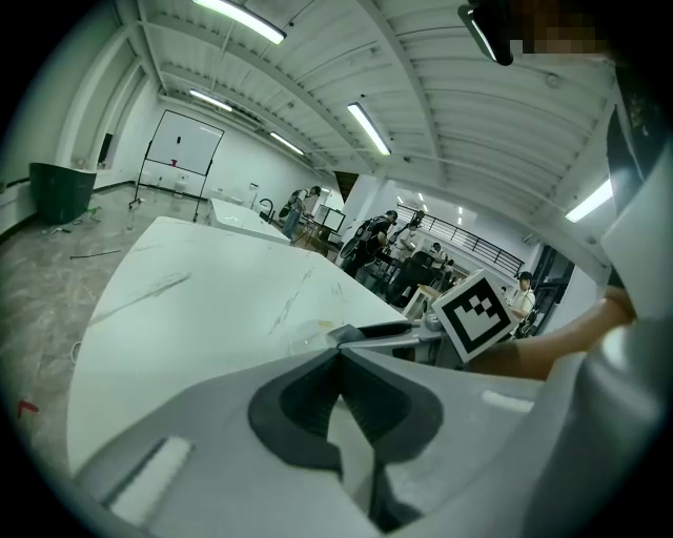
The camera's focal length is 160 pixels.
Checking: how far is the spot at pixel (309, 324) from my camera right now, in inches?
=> It's about 10.9 inches away.
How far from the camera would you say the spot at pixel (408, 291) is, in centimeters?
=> 212.4 centimeters or so.
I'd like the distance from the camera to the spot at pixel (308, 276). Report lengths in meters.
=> 0.485 meters from the camera.
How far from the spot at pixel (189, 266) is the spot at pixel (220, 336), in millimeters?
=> It comes to 179 millimeters.
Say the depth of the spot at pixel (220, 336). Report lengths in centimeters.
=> Its depth is about 16.2 centimeters.
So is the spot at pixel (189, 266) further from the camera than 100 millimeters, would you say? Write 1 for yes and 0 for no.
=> 1
